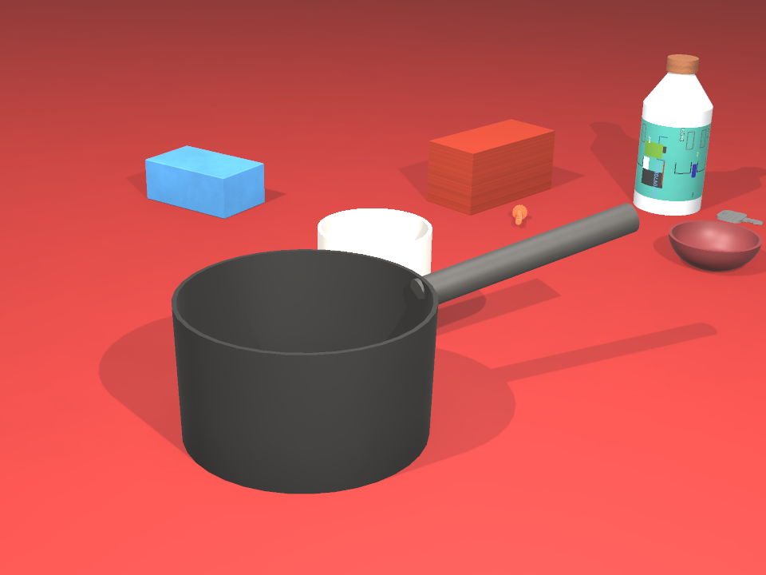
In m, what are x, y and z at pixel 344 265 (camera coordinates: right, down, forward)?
(-0.027, -0.015, 0.872)

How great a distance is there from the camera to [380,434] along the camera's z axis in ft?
2.486

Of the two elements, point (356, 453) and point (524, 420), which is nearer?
point (356, 453)

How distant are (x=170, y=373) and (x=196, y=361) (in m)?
0.158

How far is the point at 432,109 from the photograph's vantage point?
1.606m

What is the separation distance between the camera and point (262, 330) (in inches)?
34.82

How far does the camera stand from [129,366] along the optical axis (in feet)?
2.988

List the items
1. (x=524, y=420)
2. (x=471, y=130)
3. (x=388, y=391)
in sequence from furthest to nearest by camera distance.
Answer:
(x=471, y=130) → (x=524, y=420) → (x=388, y=391)

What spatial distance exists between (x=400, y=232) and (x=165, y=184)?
33.3 cm

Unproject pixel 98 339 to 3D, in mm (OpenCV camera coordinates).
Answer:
(-218, 39, 954)

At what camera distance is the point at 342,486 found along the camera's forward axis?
2.494 ft

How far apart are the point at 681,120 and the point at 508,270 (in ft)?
1.444

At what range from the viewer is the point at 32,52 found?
1.874 m

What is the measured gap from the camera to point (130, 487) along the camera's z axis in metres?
0.760

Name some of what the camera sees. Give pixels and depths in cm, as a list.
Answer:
- bolt (519, 213): 120.9 cm
- box (205, 181): 120.6 cm

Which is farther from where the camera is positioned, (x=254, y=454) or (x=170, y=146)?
(x=170, y=146)

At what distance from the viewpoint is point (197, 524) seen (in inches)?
28.54
